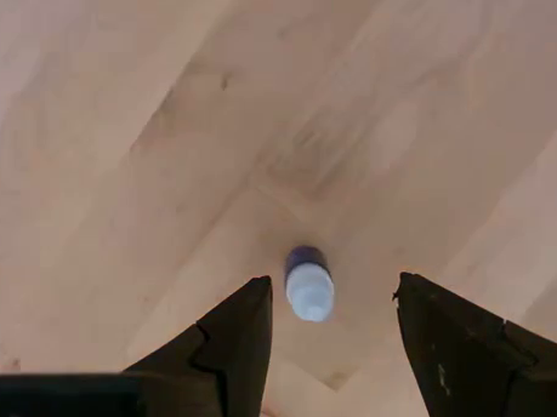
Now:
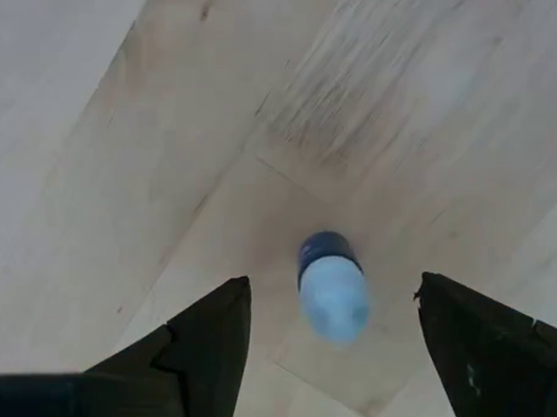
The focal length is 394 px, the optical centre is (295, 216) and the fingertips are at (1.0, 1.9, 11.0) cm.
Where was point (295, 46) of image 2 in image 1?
[291, 111]
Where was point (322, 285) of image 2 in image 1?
[302, 284]
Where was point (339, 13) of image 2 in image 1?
[324, 88]
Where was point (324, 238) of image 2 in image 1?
[304, 250]
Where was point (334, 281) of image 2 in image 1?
[310, 282]
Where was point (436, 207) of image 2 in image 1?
[388, 229]
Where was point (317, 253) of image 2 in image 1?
[298, 261]
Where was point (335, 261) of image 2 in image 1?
[312, 267]
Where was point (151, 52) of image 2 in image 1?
[182, 111]
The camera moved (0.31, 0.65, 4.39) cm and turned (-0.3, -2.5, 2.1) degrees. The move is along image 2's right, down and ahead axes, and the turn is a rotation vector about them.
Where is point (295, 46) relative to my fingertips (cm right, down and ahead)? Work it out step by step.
In image 1: (291, 111)
Lens distortion: small
Corrected for the turn = (291, 111) rotated by (0.3, 2.5, -2.1) degrees = (304, 109)
Disparity in y = 109 - 46 = 63 px
Pixels from centre = 109 - 216 = -107 px
Depth = (focal length × move down - pixels from centre × move ahead) / disparity = (394 × 0.65 - (-107) × 4.39) / 63 = (256.1 - (-469.73)) / 63 = 725.83 / 63 = 11.5 cm
Right of the camera = (x - centre x) × depth / focal length = (295 - 295) × 11.5 / 394 = 0.0 cm
Down from the camera = (y - centre y) × depth / focal length = (46 - 216) × 11.5 / 394 = -5.0 cm
Offset = (right, down, depth) - fingertips = (0.0, -5.0, 11.5) - (1.0, 1.9, 11.0) = (-1.0, -6.9, 0.5) cm
Would closing now pinch that exact spot? no
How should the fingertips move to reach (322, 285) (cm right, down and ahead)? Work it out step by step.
In image 1: (302, 284)
Lens distortion: small
Corrected for the turn = (302, 284) rotated by (0.3, 2.5, -2.1) degrees = (322, 281)
Disparity in y = 281 - 285 = -4 px, too small to triangulate
Depth ≈ 9.8 cm
Right of the camera = (x - centre x) × depth / focal length = (322 - 295) × 9.8 / 394 = 0.7 cm
Down from the camera = (y - centre y) × depth / focal length = (285 - 216) × 9.8 / 394 = 1.7 cm
Offset = (right, down, depth) - fingertips = (0.7, 1.7, 9.8) - (1.0, 1.9, 11.0) = (-0.3, -0.2, -1.2) cm
Would closing now pinch that exact spot? yes
